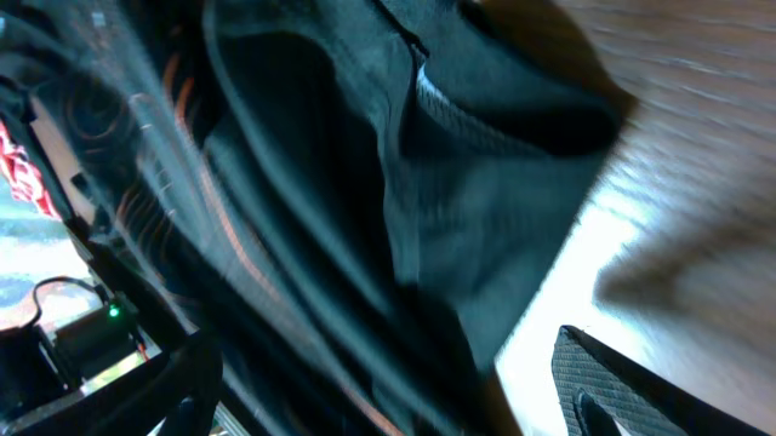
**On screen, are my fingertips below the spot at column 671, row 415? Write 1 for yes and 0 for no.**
0.

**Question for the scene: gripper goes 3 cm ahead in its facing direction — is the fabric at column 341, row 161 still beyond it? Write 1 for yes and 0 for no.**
1

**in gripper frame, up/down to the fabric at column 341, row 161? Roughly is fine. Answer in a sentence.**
Offset is 3 cm up.

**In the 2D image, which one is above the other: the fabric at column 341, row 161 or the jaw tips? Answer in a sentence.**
The fabric at column 341, row 161 appears above the jaw tips in the 2D image.

